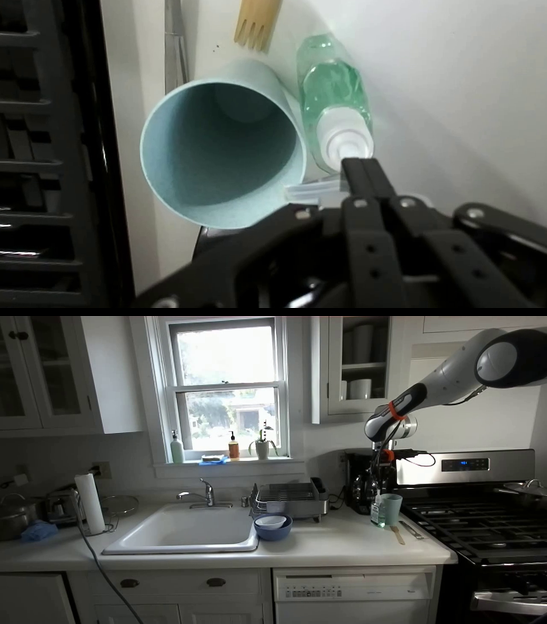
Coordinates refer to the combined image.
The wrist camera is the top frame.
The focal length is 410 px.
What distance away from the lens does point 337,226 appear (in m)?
0.124

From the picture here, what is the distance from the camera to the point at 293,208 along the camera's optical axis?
12.2 cm

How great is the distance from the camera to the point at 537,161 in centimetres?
35.5

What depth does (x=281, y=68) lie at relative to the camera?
0.330 m

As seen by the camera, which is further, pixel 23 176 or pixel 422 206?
pixel 23 176

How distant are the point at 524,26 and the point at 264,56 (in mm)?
201

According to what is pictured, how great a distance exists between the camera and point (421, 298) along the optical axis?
0.297 ft

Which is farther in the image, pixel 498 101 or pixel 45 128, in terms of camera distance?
pixel 45 128

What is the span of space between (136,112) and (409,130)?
0.233 m

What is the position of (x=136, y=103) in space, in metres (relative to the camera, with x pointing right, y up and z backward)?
(-0.115, 0.043, -0.350)

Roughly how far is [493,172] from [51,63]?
1.219 feet

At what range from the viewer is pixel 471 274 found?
3.47 inches

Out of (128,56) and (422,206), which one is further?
(128,56)

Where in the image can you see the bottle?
(332, 84)

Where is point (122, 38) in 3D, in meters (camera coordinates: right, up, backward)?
(-0.119, 0.092, -0.326)

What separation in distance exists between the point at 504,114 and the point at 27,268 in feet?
1.460

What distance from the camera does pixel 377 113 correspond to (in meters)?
0.343

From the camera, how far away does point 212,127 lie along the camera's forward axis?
1.056 feet
